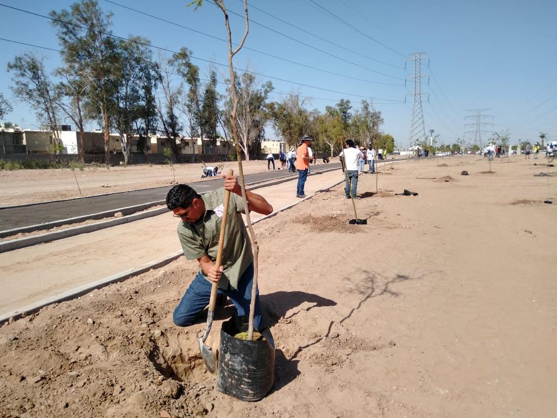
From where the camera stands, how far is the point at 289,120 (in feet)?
187

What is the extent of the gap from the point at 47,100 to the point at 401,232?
148 feet

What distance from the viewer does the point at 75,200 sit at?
1176 centimetres

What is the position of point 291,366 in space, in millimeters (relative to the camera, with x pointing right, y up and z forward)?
(114, -1347, 3047)

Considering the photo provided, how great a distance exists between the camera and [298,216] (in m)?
8.85

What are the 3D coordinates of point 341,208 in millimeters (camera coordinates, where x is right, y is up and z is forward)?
(1762, 23, 9992)

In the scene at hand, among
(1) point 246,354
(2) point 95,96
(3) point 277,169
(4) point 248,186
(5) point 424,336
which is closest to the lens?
(1) point 246,354

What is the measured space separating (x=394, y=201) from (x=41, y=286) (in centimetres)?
927

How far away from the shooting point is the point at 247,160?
51.3m

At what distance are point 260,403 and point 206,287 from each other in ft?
4.05

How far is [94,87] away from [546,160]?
4675cm

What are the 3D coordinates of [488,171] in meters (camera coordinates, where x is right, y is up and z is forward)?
(12.71, 2.25, 21.55)

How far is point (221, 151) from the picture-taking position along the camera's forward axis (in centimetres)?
5838

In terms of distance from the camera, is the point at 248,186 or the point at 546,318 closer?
the point at 546,318

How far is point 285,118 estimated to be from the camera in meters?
56.9

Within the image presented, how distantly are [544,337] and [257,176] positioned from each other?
19.5 meters

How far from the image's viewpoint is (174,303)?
13.5ft

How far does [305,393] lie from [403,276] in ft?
8.47

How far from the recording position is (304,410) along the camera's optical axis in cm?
252

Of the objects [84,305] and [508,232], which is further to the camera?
[508,232]

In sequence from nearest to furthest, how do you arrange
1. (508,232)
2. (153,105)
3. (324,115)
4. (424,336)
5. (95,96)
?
1. (424,336)
2. (508,232)
3. (95,96)
4. (153,105)
5. (324,115)

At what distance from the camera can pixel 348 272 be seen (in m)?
4.95

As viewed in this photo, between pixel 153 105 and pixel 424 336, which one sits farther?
pixel 153 105
